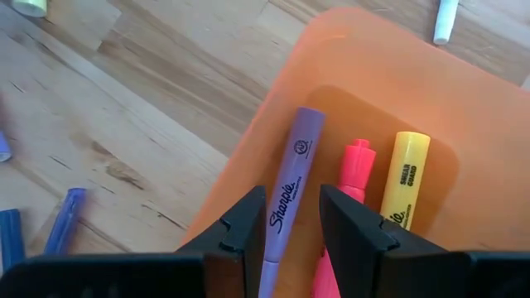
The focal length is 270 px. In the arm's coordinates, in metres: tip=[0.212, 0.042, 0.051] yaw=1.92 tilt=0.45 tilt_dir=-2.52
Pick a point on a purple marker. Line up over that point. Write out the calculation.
Purple marker: at (289, 186)
Where the gripper would land: (299, 186)
Gap right in the image ≈ -0.006 m
Gap up in the image ≈ -0.001 m
Image right, in the arm's axes = (cos(yaw), sin(yaw)) = (cos(1.92), sin(1.92)) = (-0.342, 0.940)
Image up, in the arm's axes = (-sin(yaw), cos(yaw)) = (-0.940, -0.342)
Move = gap right * image right + gap up * image up = -0.006 * (-0.342, 0.940) + (-0.001) * (-0.940, -0.342) = (0.003, -0.005) m
Goal = tip + move = (0.212, 0.042) + (0.003, -0.005) = (0.215, 0.037) m
Length of the move = sqrt(0.003^2 + (-0.005)^2) = 0.006 m
Lined up to begin with (within 0.02 m)? 0.006 < 0.02, so yes
